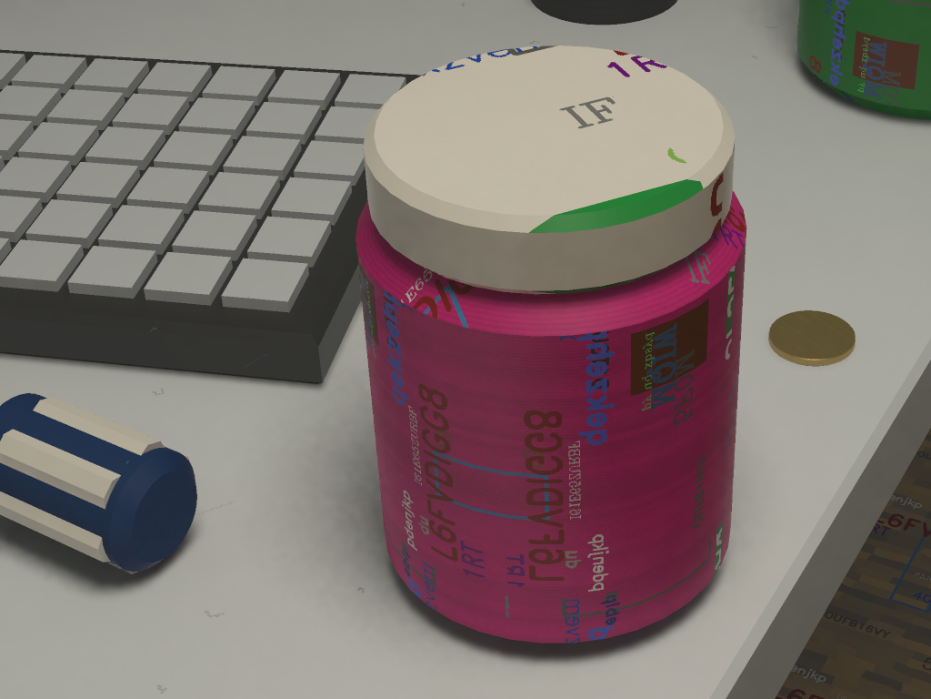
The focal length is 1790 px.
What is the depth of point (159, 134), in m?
0.47
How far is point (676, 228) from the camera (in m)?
0.29
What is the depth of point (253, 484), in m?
0.38
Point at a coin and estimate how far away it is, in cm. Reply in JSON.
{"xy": [812, 338], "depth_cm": 41.2}
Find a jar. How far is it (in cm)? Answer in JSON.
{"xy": [554, 338], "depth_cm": 29.1}
